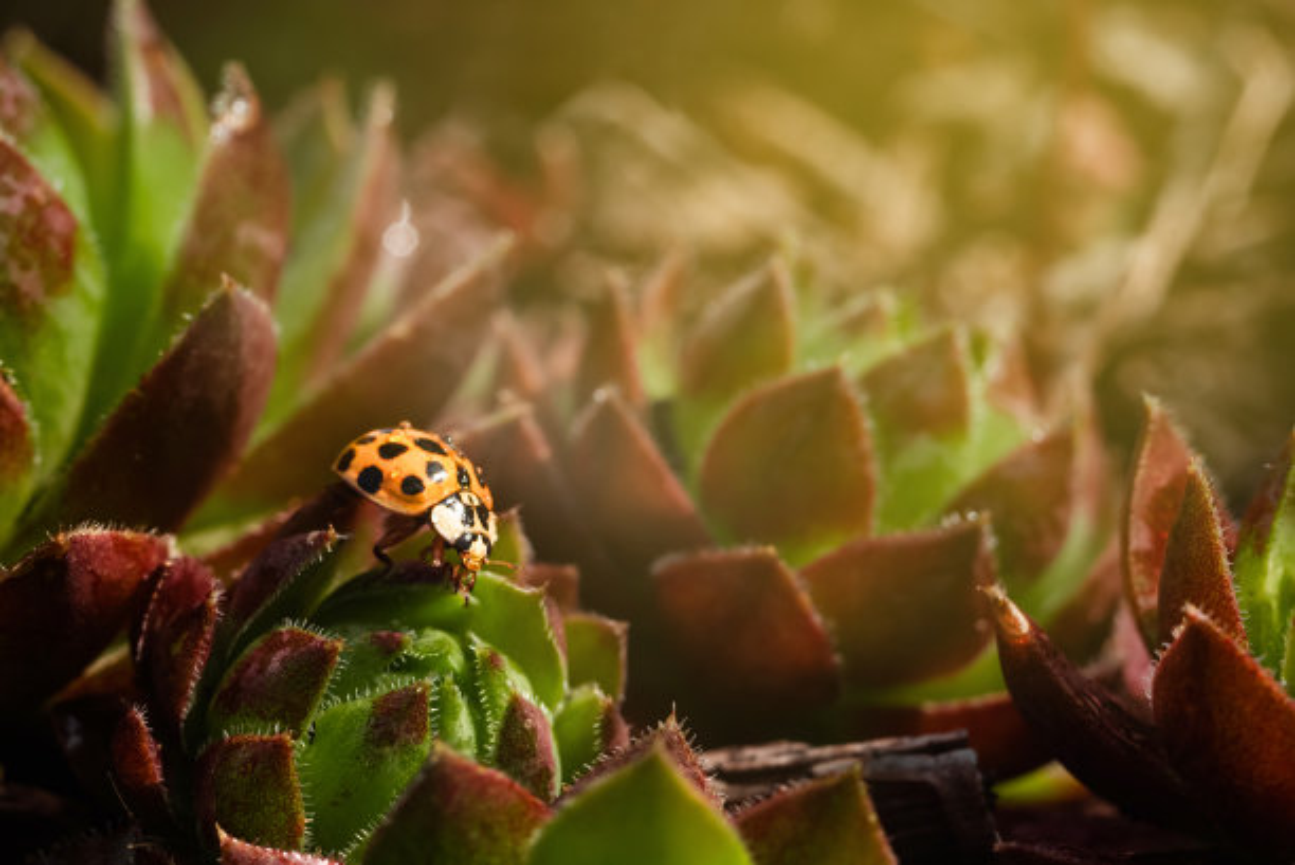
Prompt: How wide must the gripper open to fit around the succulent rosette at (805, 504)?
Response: 2.9 cm

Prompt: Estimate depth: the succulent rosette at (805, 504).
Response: 9.8 cm

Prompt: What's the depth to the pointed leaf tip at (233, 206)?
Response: 9.7 cm

